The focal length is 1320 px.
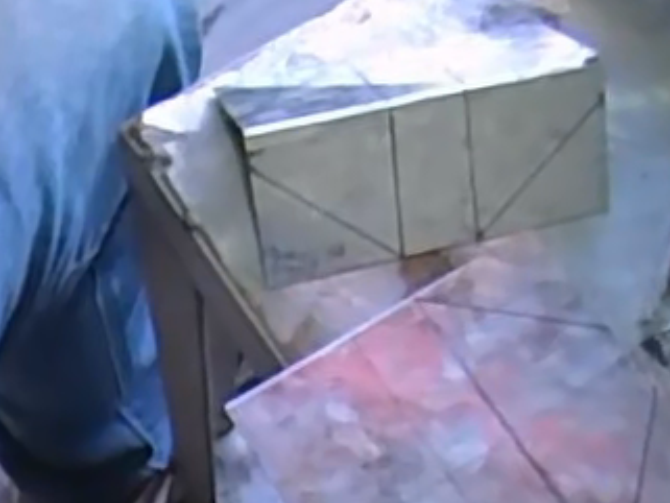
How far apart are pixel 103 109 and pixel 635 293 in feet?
0.600

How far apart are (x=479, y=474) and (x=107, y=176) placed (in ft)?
0.604

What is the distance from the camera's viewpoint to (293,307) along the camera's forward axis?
0.363 m

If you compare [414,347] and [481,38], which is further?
[481,38]

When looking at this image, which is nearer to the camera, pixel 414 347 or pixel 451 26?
pixel 414 347

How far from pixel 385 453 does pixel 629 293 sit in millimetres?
83

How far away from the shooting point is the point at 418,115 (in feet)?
1.164

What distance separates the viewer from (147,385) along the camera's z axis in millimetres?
708

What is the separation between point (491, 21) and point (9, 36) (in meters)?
0.151

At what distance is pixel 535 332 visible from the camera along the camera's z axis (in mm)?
364

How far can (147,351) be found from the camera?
25.09 inches

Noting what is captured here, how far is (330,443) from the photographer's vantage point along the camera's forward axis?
13.68 inches

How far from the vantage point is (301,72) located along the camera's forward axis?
0.394m

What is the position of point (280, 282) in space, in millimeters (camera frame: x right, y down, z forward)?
(-15, 9, 363)

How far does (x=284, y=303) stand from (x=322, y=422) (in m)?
0.035

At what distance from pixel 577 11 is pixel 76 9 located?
0.518 ft

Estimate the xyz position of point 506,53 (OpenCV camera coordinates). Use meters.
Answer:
(0.050, -0.059, 0.398)

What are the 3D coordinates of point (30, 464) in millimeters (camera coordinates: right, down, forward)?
(-171, 120, 731)

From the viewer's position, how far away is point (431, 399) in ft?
1.159

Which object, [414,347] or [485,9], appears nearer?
[414,347]

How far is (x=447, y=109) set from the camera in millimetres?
357
